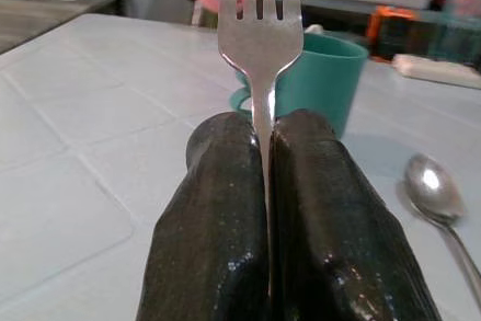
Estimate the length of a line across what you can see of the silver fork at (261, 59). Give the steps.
Real span ≈ 1.9 cm
Edge pixels: (226, 59), (295, 59)
Span in pixels = 295 - 226 = 69 px
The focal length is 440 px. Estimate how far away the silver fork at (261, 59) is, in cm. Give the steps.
Distance = focal length × real span / span in pixels = 440 × 1.9 / 69 = 12.1 cm
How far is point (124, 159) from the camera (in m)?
0.331
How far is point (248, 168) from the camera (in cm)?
7.1
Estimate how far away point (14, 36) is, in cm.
59.8
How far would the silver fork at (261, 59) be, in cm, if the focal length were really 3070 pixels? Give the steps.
Distance = focal length × real span / span in pixels = 3070 × 1.9 / 69 = 84.5 cm
